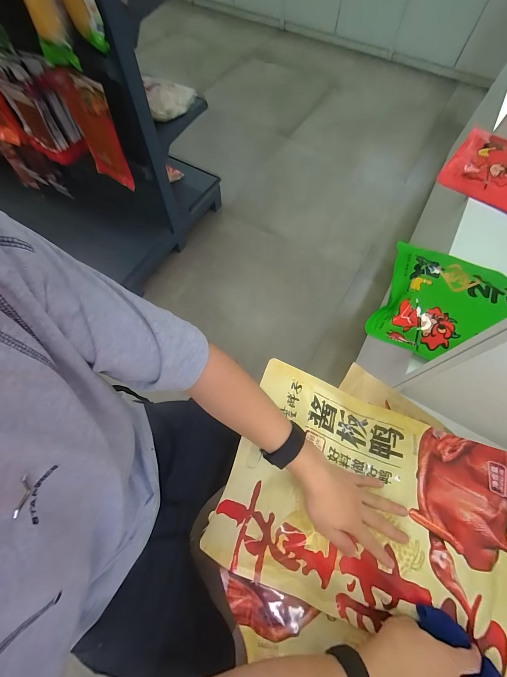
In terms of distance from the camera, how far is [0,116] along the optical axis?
883 mm

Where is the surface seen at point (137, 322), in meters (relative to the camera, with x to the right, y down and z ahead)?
(-0.117, -0.016, 0.283)

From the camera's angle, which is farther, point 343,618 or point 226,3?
point 226,3

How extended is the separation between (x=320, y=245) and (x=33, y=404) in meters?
1.600

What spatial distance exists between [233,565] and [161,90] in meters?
1.263

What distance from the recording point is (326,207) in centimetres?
161.1

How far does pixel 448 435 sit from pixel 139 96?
1117 mm

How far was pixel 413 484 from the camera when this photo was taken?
432 mm

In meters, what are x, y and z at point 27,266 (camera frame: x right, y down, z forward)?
(-0.169, -0.054, 0.210)

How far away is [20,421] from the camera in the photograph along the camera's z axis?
21.4 centimetres

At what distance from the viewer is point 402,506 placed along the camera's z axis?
41.4cm

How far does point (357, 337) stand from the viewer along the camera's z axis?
4.112 ft

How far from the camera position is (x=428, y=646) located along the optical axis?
0.341 metres

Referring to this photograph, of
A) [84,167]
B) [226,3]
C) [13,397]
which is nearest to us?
[13,397]

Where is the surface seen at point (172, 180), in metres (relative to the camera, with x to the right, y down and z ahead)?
(-0.382, -0.748, 1.328)

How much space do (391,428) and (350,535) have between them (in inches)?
7.16

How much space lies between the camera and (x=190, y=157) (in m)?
1.773

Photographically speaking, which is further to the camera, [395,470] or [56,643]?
[395,470]

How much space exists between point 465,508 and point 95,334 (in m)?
0.560

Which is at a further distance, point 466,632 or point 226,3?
point 226,3

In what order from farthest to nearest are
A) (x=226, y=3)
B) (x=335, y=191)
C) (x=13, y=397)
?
(x=226, y=3), (x=335, y=191), (x=13, y=397)

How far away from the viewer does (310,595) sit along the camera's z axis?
39.1 cm

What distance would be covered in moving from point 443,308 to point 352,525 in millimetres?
481
